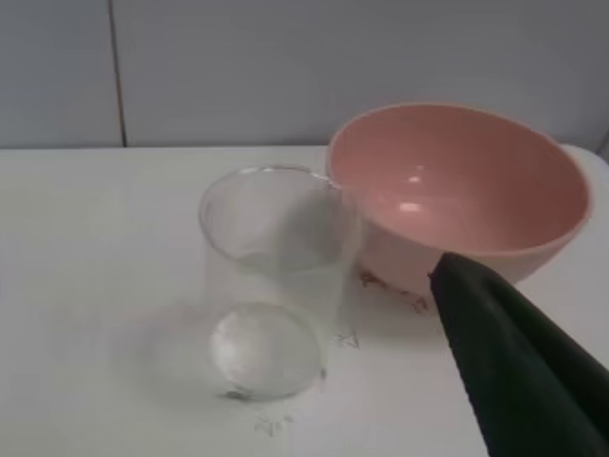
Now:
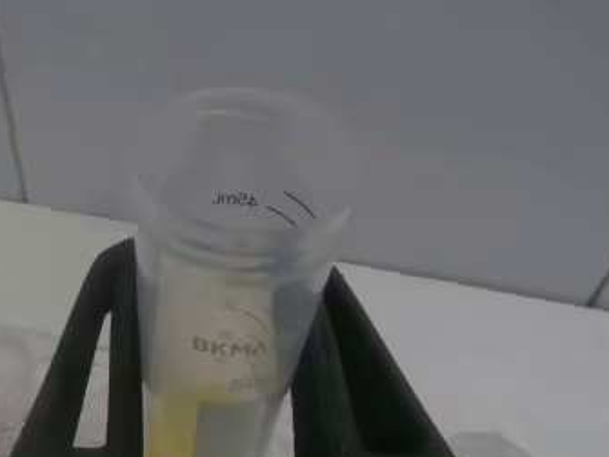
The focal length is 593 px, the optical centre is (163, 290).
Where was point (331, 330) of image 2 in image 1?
on the gripper
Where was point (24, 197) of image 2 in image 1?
out of view
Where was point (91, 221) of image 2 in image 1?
out of view
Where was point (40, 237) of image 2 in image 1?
out of view
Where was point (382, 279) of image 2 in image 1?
out of view
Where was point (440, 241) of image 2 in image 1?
[0, 109]
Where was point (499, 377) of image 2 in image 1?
[38, 200]
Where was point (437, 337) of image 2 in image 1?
[1, 182]
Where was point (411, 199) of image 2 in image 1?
out of view
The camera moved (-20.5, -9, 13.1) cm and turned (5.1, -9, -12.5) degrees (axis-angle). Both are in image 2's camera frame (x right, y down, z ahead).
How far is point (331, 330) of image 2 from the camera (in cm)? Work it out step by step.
Same point in image 1: it moves with the camera, so can't triangulate
Estimated depth ≈ 10.1 cm
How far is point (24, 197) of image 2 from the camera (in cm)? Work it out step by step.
Same point in image 1: out of view, so can't triangulate
Estimated depth ≈ 45.7 cm
